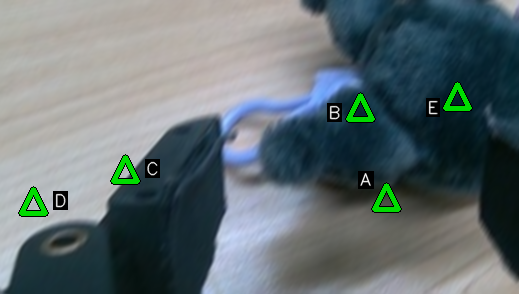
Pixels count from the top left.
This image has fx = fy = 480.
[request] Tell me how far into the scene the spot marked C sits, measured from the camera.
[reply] In camera coordinates, the spot marked C has a depth of 16.2 centimeters.
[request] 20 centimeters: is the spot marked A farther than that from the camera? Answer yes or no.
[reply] no
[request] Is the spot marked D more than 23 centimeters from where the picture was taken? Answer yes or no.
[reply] no
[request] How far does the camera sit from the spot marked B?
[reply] From the lens, the spot marked B is about 12.8 centimeters away.
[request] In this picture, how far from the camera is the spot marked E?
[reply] From the look of it, the spot marked E is 12.0 centimeters from the camera.
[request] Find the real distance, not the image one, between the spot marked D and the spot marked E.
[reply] The direct distance between the spot marked D and the spot marked E works out to 13.0 centimeters.
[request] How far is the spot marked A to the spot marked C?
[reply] distance from the spot marked A to the spot marked C is roughly 8.6 centimeters
